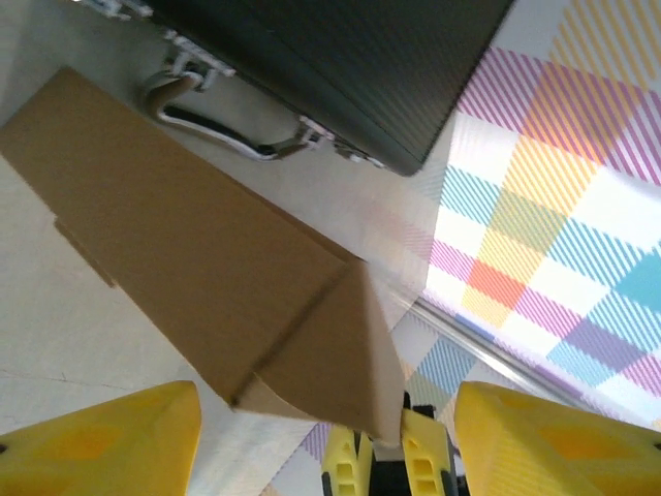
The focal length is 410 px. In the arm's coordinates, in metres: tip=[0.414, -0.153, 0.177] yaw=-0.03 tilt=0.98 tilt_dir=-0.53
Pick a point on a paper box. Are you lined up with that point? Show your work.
Paper box: pixel (196, 238)
Where the gripper would land, going straight down: (9, 158)
Gap right in the picture ≈ 0.008 m
Gap up in the picture ≈ 0.016 m (measured parallel to the ground, though from here the point appears below the landing spot)
Picture right, in the arm's axes = (cos(yaw), sin(yaw)) = (cos(-0.03), sin(-0.03)) = (1.000, -0.030)
Picture up, in the arm's axes = (-sin(yaw), cos(yaw)) = (0.030, 1.000)
Move = gap right · picture right + gap up · picture up = 0.008 · (1.000, -0.030) + 0.016 · (0.030, 1.000) = (0.008, 0.016) m
New position = tip + move = (0.414, -0.153) + (0.008, 0.016) = (0.422, -0.137) m
Length of the move = √(0.008² + 0.016²) = 0.018 m
Lined up (within 0.02 m)? 0.018 < 0.02, so yes
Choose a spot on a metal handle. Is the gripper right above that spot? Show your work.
Metal handle: pixel (222, 129)
Where the gripper would land, going straight down: (9, 158)
Gap right in the picture ≈ 0.088 m
Gap up in the picture ≈ -0.027 m (measured parallel to the ground, though from here the point appears above the landing spot)
Picture right, in the arm's axes = (cos(yaw), sin(yaw)) = (cos(-0.03), sin(-0.03)) = (1.000, -0.030)
Picture up, in the arm's axes = (-sin(yaw), cos(yaw)) = (0.030, 1.000)
Move = gap right · picture right + gap up · picture up = 0.088 · (1.000, -0.030) + (-0.027) · (0.030, 1.000) = (0.087, -0.030) m
New position = tip + move = (0.414, -0.153) + (0.087, -0.030) = (0.501, -0.183) m
Length of the move = √(0.087² + (-0.030)²) = 0.092 m
Lined up (within 0.02 m)? 0.092 ≥ 0.02, so no
